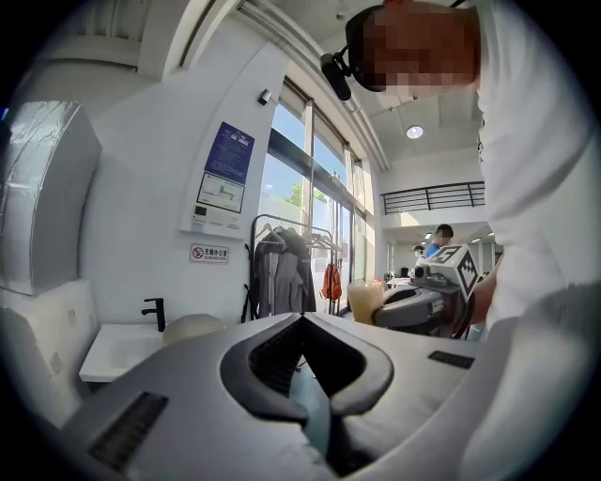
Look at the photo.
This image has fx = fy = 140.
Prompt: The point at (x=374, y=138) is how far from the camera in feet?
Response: I'd say 10.6 ft.

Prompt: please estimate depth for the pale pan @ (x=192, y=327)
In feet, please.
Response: Maybe 2.0 ft.

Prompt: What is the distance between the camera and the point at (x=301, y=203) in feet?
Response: Its depth is about 6.6 ft.

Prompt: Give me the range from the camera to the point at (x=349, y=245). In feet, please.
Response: That's 9.8 ft.

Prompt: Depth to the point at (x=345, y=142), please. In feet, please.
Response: 11.1 ft, roughly.

